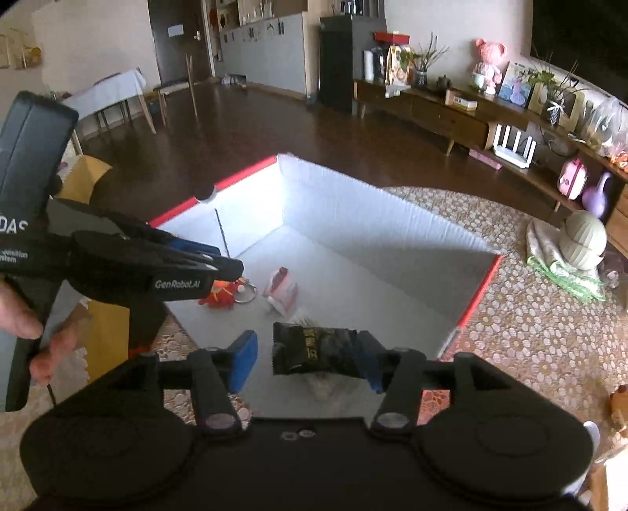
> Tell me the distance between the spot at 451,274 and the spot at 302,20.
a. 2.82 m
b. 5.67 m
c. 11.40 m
a
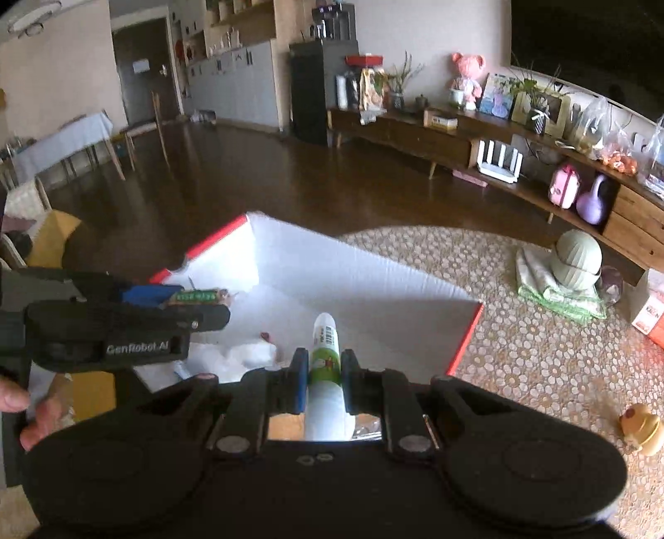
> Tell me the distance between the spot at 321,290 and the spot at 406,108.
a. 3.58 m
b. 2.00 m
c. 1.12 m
b
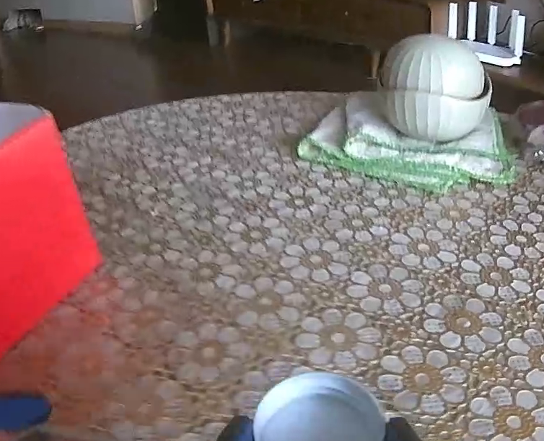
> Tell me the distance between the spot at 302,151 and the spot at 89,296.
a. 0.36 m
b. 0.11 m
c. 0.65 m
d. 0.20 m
d
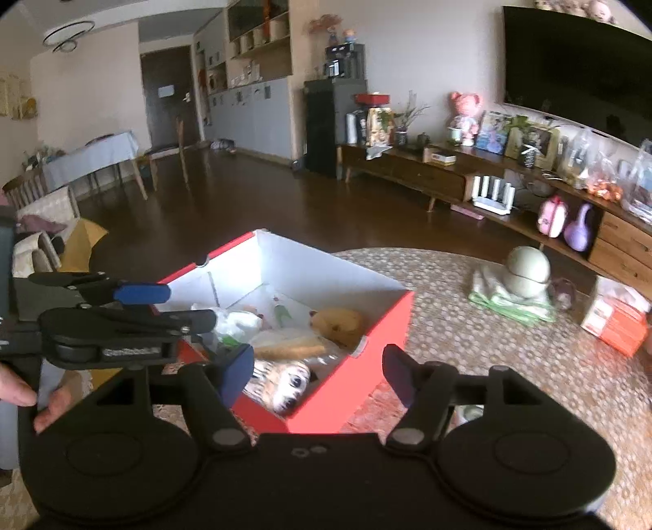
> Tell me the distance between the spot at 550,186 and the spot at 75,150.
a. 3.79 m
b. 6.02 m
a
